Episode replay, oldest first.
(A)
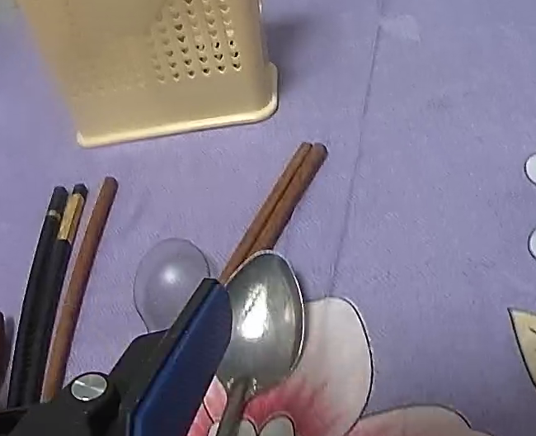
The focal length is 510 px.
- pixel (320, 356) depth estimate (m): 0.191
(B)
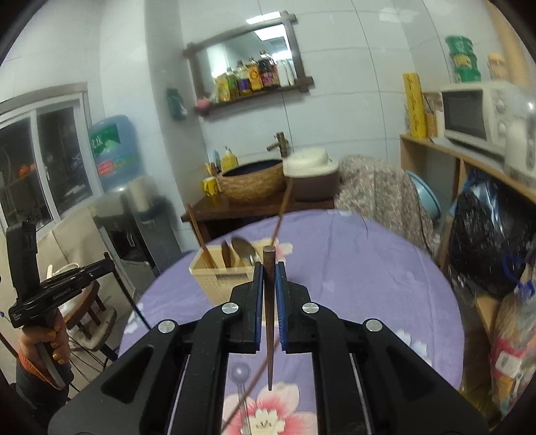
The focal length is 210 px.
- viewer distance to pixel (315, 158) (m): 0.781
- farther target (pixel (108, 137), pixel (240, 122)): pixel (240, 122)
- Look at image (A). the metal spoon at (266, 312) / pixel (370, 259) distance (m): 0.055
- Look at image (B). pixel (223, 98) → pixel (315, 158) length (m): 0.727
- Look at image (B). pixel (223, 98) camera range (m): 1.078
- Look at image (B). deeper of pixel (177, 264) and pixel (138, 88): pixel (138, 88)
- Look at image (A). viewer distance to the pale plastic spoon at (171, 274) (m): 0.211
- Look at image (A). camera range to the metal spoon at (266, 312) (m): 0.188
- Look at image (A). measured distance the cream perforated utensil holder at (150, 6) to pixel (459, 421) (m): 0.233
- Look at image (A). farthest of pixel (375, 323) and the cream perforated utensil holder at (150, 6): cream perforated utensil holder at (150, 6)
